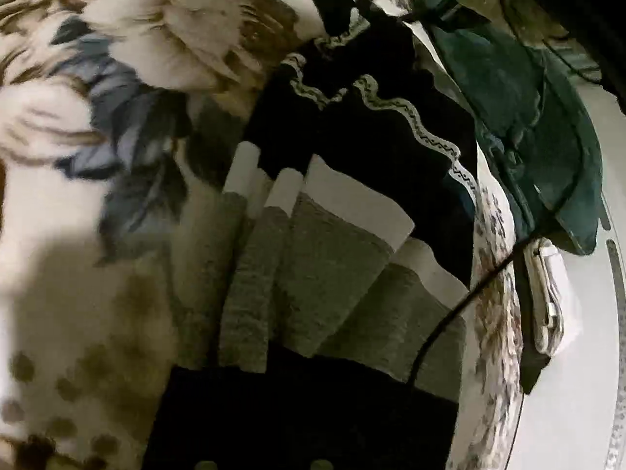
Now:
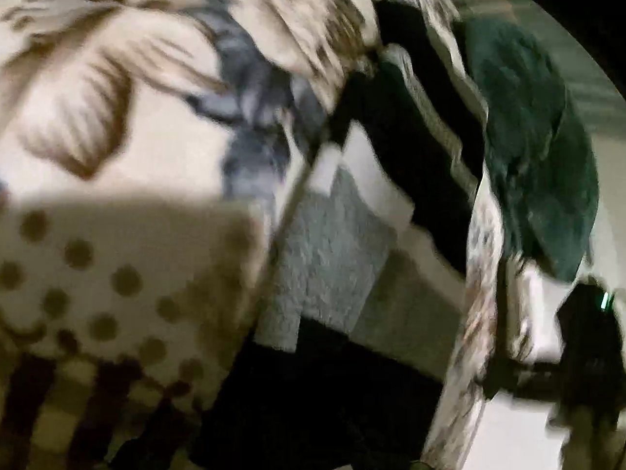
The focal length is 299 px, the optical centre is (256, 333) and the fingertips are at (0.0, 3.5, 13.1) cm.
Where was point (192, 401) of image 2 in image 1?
out of view
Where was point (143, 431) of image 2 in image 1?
out of view
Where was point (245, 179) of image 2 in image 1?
[129, 233]
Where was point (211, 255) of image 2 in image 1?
[101, 325]
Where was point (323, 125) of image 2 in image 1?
[235, 139]
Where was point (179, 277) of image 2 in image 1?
[70, 355]
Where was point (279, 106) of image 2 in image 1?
[168, 135]
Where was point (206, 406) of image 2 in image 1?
out of view
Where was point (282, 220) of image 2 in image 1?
[185, 266]
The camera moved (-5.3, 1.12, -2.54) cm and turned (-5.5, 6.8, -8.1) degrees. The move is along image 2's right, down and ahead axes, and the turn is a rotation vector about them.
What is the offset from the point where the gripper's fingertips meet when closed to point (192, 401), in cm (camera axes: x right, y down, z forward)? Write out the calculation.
In image 1: out of view, so can't triangulate
Estimated depth ≈ 12.9 cm
Right of the camera ≈ -2.9 cm
Down from the camera ≈ 3.1 cm
Offset = (right, down, depth) - fingertips = (-2.9, 3.1, 12.9) - (0.0, 3.5, 13.1) = (-2.9, -0.4, -0.2) cm
Between the fingers? maybe
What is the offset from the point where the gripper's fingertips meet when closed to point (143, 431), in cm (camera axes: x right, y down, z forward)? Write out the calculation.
In image 1: out of view, so can't triangulate
Estimated depth ≈ 11.8 cm
Right of the camera ≈ -4.9 cm
Down from the camera ≈ 4.2 cm
Offset = (right, down, depth) - fingertips = (-4.9, 4.2, 11.8) - (0.0, 3.5, 13.1) = (-4.9, 0.7, -1.3) cm
Between the fingers? maybe
